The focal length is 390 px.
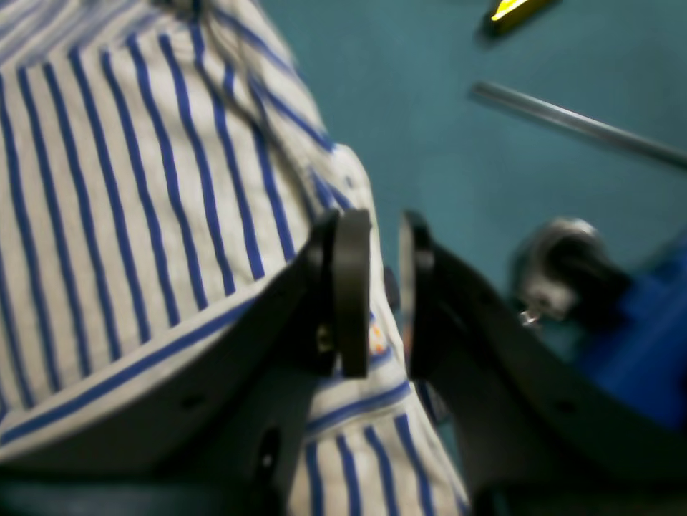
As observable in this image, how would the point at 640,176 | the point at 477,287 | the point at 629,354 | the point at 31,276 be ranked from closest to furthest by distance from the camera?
the point at 477,287
the point at 629,354
the point at 640,176
the point at 31,276

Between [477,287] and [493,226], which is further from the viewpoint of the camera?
[493,226]

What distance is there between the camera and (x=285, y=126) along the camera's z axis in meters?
0.21

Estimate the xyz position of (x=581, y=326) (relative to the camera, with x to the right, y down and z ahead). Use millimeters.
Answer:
(117, 33, 181)

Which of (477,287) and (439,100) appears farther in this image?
(439,100)

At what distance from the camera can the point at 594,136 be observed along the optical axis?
192mm

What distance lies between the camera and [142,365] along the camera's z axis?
0.706 ft

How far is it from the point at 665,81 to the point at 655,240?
0.09 meters

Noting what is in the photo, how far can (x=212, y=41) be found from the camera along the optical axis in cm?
23.2

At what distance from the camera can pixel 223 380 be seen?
63mm

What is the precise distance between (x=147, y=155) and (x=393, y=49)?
14.9 centimetres

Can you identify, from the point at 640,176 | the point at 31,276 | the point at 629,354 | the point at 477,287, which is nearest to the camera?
the point at 477,287

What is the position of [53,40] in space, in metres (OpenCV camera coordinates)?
(-0.171, -0.129, 0.247)

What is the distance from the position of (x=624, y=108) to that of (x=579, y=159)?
0.04m

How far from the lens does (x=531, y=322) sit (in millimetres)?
184

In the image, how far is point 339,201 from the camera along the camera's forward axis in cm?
20.5

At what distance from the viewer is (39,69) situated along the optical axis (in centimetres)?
24.7

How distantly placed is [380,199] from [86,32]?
20.2 cm

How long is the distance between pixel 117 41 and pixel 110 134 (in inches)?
2.22

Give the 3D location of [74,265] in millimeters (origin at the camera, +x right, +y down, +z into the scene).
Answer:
(-147, 4, 230)

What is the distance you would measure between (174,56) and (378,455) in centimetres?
24.6

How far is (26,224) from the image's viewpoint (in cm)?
23.6
